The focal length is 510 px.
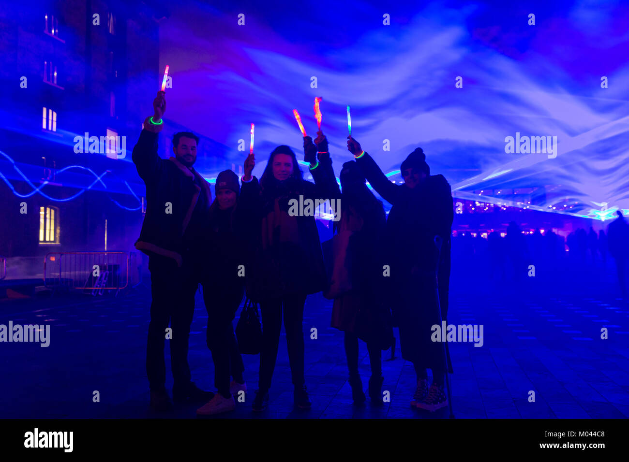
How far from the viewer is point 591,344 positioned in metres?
6.64

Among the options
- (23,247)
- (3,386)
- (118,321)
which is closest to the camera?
(3,386)

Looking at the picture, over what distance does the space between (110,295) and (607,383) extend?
498 inches

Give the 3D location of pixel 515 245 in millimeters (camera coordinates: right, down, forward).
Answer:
(6463, 476, 16297)

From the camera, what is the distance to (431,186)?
412cm

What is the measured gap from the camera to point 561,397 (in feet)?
13.4

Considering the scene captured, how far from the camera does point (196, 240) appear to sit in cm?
401

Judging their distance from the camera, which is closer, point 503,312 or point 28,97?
point 503,312

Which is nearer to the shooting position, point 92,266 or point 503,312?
point 503,312

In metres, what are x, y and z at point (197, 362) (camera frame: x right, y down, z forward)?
(-1.32, 1.48, 5.71)

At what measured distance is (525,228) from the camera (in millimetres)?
38750

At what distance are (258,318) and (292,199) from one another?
3.27ft

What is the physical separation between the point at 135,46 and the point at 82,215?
14.8 meters

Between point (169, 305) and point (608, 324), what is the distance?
7505mm

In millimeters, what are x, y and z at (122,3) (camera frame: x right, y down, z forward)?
(-11956, -14182, 31438)

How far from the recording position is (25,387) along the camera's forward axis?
454 centimetres

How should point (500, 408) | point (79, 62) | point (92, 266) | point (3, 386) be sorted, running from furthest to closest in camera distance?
1. point (79, 62)
2. point (92, 266)
3. point (3, 386)
4. point (500, 408)

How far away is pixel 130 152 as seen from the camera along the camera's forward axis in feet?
95.6

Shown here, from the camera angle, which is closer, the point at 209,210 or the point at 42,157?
the point at 209,210

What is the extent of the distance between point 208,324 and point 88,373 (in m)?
2.00

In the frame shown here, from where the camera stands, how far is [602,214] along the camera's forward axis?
25.0 meters

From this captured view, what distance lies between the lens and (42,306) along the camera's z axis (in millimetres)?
11742
